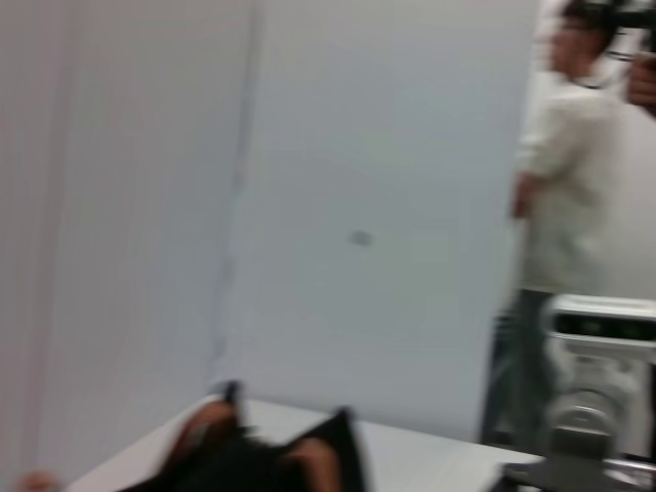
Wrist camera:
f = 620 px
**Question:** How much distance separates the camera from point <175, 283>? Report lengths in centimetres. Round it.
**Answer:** 90 centimetres

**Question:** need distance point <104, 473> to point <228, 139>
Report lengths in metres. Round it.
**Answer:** 0.50 metres

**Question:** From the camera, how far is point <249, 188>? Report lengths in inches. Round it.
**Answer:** 38 inches

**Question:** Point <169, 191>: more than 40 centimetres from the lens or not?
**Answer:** Yep

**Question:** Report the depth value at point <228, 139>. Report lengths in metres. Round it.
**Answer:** 0.97 metres

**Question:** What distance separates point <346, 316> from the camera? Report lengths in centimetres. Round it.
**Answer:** 93 centimetres

